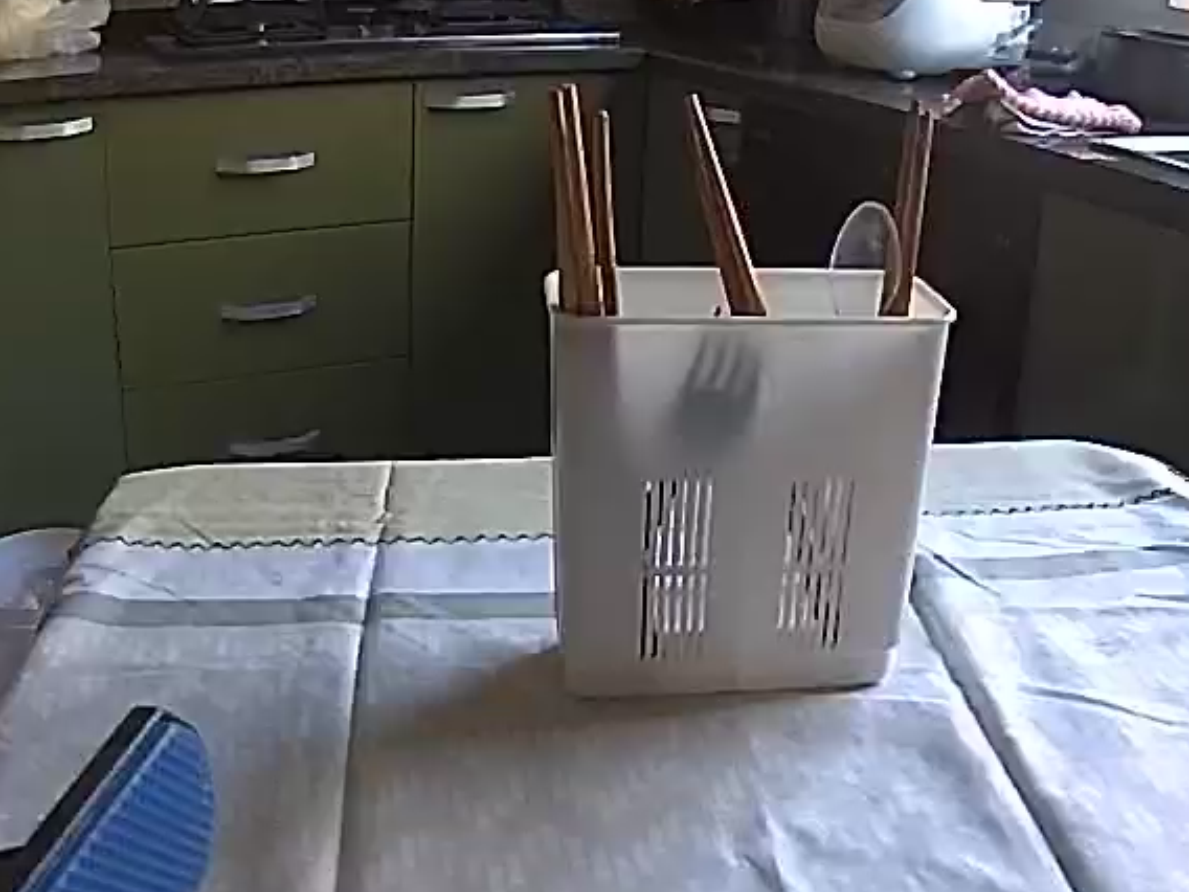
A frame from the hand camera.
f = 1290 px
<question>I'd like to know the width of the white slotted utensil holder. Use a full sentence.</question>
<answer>In reality, the white slotted utensil holder is 13.5cm wide.</answer>
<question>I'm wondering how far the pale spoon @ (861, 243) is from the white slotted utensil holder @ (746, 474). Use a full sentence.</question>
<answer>As the crow flies, the white slotted utensil holder to the pale spoon is 10.4cm.</answer>
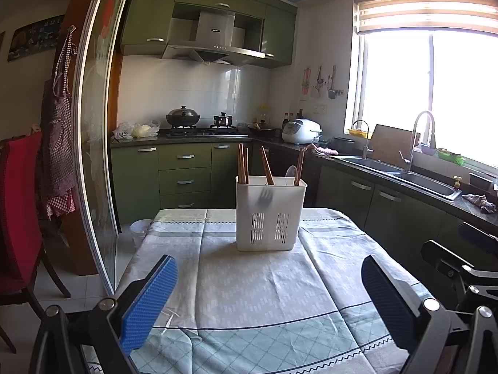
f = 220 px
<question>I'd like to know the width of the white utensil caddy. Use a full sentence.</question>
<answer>In reality, the white utensil caddy is 13.6cm wide.</answer>
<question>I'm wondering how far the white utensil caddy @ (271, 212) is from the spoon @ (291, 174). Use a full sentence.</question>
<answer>As the crow flies, the spoon to the white utensil caddy is 10.2cm.</answer>
